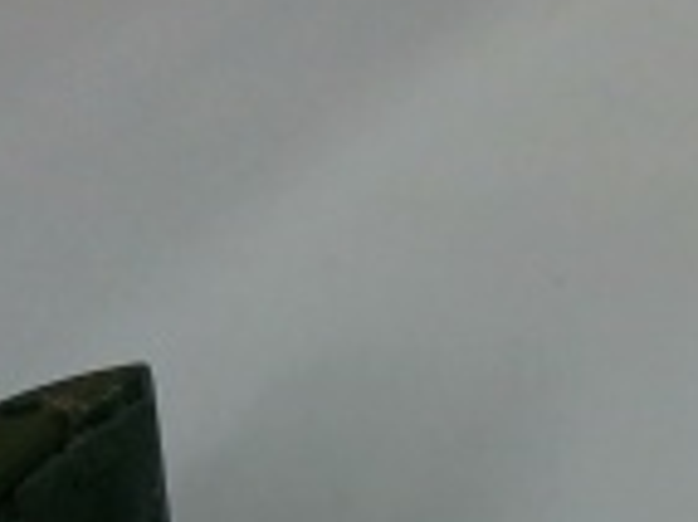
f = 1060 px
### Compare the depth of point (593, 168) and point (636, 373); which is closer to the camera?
Point (636, 373)

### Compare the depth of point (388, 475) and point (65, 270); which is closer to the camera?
Point (388, 475)

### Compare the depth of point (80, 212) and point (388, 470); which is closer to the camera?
Point (388, 470)

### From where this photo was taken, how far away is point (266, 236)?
20.3 centimeters

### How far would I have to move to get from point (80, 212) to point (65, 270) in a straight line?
1.3 centimeters

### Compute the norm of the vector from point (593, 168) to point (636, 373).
4.8 centimeters

